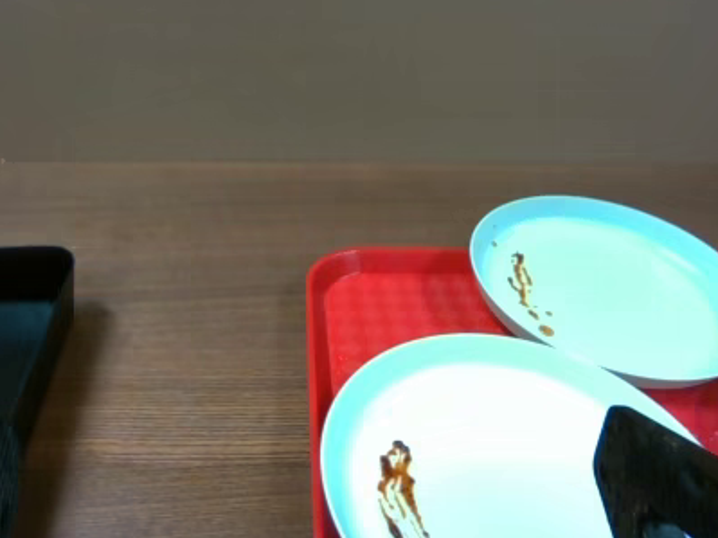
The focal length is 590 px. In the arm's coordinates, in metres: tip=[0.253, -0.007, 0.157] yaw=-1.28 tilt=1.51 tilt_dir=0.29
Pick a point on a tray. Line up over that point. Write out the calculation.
Tray: at (391, 295)
Spot straight below the gripper: below the picture
Offset right in the picture ≈ 0.063 m
Offset up in the picture ≈ 0.271 m
Picture right, in the arm's axes = (cos(yaw), sin(yaw)) = (cos(-1.28), sin(-1.28)) = (0.287, -0.958)
Picture up, in the arm's axes = (-sin(yaw), cos(yaw)) = (0.958, 0.287)
Move = offset right · picture right + offset up · picture up = 0.063 · (0.287, -0.958) + 0.271 · (0.958, 0.287) = (0.278, 0.017) m
Goal = tip + move = (0.253, -0.007) + (0.278, 0.017) = (0.531, 0.010) m
Distance to move = √(0.278² + 0.017²) = 0.279 m
Lined up before the move (within 0.02 m)? 0.279 ≥ 0.02, so no
